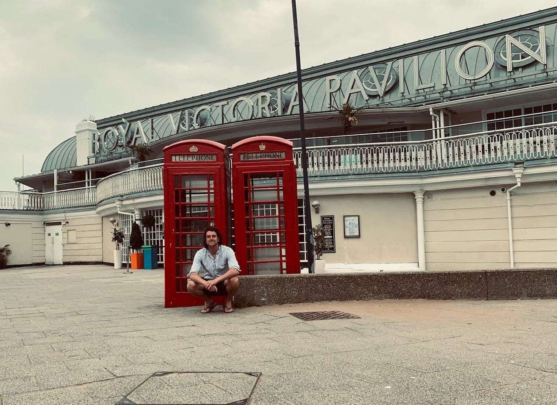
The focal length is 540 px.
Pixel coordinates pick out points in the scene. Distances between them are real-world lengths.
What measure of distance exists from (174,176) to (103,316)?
2.55 metres

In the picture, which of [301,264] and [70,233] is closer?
[301,264]

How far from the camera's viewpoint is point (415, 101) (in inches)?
841

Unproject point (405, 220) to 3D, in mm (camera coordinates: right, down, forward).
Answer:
(4420, 643, 18766)

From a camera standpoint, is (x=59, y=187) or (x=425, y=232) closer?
(x=425, y=232)

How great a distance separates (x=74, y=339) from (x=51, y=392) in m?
2.38

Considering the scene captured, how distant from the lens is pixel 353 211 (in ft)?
62.3

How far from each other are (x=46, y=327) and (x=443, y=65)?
699 inches

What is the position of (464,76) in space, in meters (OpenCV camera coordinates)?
(6.85, -4.65, 19.84)

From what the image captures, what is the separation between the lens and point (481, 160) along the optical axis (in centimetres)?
1723

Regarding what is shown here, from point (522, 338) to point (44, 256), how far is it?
2941cm

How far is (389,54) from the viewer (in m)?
23.5

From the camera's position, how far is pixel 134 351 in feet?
18.4

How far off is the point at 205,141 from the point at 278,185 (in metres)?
1.47

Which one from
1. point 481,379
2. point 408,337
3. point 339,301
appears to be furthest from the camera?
point 339,301

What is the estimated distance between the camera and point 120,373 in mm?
4730

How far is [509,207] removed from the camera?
1705 centimetres

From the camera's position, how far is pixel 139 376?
4.60m

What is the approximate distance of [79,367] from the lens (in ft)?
16.3

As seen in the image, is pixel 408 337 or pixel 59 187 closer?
pixel 408 337

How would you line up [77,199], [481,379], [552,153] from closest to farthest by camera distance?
1. [481,379]
2. [552,153]
3. [77,199]

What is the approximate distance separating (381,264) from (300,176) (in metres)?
4.13

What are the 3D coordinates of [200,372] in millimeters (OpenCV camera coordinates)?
(-684, 1481, 4695)
